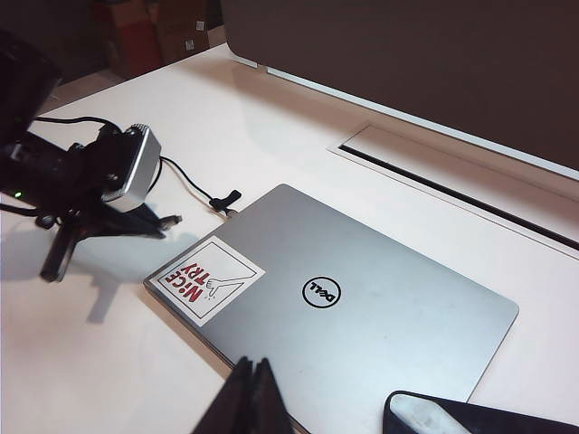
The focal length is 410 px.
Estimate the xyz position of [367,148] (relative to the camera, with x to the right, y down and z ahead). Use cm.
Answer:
(11.8, -10.8, 66.5)

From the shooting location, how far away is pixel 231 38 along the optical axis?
2.960 ft

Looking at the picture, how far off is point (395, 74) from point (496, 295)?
400 mm

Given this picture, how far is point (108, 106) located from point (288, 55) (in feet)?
1.201

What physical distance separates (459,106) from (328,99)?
0.257 metres

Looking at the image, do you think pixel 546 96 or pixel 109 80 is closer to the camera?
pixel 546 96

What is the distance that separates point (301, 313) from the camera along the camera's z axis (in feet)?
1.352

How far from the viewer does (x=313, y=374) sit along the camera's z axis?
36.5cm

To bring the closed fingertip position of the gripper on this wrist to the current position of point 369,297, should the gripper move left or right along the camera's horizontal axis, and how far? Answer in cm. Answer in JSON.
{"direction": "right", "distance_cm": 8.6}

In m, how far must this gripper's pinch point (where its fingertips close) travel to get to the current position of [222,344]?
0.312

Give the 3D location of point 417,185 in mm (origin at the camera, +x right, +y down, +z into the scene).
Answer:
(176, -43, 590)

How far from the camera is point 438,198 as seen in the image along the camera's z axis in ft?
1.863

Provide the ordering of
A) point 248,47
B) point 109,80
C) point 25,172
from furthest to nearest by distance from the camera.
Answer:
point 109,80 → point 248,47 → point 25,172

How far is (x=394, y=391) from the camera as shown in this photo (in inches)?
13.48

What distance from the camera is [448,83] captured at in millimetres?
619

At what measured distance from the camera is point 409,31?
61.1 cm

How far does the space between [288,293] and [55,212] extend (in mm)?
230

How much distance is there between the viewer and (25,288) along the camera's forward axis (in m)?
0.473

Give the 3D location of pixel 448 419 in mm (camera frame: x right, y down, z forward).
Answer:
(121, 161, 326)

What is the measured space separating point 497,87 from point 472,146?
0.111m

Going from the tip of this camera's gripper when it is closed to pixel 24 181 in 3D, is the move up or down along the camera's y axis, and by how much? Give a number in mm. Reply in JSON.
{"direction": "up", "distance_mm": 66}

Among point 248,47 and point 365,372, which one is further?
point 248,47

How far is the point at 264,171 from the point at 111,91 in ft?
1.452

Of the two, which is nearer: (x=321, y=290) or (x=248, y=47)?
(x=321, y=290)

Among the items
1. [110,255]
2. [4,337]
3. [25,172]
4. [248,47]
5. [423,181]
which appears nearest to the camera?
[25,172]

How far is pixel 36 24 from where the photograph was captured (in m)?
2.568

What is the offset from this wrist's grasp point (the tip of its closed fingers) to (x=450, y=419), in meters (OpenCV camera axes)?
(0.132, 0.123, 0.230)
